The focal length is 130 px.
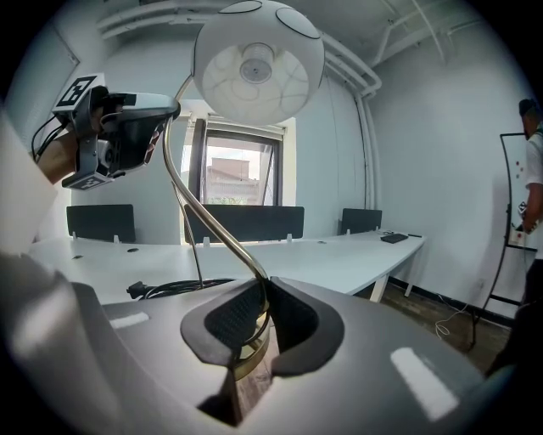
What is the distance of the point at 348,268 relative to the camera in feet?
1.58

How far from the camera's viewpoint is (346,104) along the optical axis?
3.871 feet

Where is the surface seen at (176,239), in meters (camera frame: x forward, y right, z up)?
(0.794, -0.681, -0.170)

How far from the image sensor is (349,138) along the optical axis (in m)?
1.21

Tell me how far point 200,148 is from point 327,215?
1.22 meters

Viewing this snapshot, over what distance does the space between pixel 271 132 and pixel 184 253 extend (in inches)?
45.40

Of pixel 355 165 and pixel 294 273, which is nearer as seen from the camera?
pixel 294 273

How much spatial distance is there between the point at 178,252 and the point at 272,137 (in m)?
1.16

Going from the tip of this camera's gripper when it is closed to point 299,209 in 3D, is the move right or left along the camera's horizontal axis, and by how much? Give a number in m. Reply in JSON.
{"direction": "right", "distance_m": 0.215}

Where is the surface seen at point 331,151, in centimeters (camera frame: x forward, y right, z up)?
(109.2, 58.4, 61.5)

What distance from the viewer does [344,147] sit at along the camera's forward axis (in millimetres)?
1165

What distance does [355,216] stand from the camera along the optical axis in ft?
3.64

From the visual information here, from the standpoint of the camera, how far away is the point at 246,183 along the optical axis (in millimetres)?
1159

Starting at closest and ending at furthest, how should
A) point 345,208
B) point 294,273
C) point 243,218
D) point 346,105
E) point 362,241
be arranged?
point 294,273
point 243,218
point 362,241
point 345,208
point 346,105

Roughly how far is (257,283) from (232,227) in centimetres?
69.5

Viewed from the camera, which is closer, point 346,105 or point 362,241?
point 362,241

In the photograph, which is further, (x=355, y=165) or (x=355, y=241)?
(x=355, y=165)

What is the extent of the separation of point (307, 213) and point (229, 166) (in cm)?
80.0

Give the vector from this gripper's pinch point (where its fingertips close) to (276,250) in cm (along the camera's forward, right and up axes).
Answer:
(61.9, 3.9, -14.7)

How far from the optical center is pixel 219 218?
72.2 cm

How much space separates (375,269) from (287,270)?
39.6 cm

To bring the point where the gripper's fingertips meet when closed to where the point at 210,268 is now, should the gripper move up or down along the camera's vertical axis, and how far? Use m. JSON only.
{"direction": "down", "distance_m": 0.159}

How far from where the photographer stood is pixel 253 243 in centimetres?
82.4

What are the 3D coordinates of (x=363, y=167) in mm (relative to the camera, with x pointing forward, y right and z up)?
(1322, 1143, 587)

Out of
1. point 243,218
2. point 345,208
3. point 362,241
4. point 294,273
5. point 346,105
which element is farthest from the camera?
point 346,105

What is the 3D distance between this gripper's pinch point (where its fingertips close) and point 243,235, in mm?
697

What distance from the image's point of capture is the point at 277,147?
1157 millimetres
